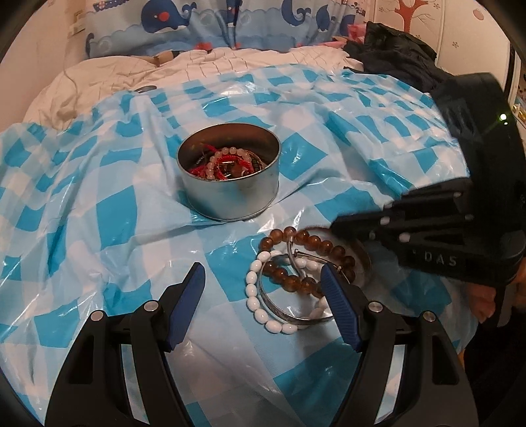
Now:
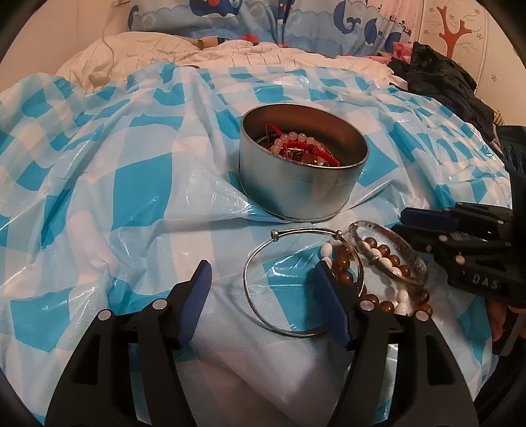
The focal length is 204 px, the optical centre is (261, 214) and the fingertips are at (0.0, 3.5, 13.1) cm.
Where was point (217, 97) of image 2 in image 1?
[167, 122]
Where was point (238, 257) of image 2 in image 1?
[188, 254]
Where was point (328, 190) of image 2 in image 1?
[252, 193]
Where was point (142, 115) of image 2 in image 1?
[108, 152]
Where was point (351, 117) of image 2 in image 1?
[286, 117]
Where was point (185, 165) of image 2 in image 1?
[144, 193]
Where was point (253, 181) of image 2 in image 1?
[194, 197]
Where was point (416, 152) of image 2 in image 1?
[350, 136]
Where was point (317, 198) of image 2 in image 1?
[245, 200]
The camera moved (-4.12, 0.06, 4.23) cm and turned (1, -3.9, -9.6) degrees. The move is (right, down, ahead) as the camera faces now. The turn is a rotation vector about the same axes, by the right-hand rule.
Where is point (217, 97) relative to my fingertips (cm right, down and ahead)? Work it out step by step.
Same point in image 1: (167, 122)
Lens distortion: too large to triangulate
Estimated depth ≈ 23.5 cm
Right of the camera ≈ -6.0 cm
Down from the camera ≈ -15.8 cm
Offset = (right, down, depth) - fingertips = (-6.0, -15.8, 23.5) - (0.0, 3.5, 13.1) = (-6.0, -19.3, 10.4) cm
Between the fingers? no
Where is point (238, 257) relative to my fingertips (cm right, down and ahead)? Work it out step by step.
Same point in image 1: (188, 254)
Lens distortion: too large to triangulate
Estimated depth ≈ 12.1 cm
Right of the camera = (x - centre x) * depth / focal length = (238 - 261) * 12.1 / 204 = -1.4 cm
Down from the camera = (y - centre y) * depth / focal length = (257 - 214) * 12.1 / 204 = 2.6 cm
Offset = (right, down, depth) - fingertips = (-1.4, 2.6, 12.1) - (0.0, 3.5, 13.1) = (-1.4, -0.9, -1.0) cm
Between the fingers? maybe
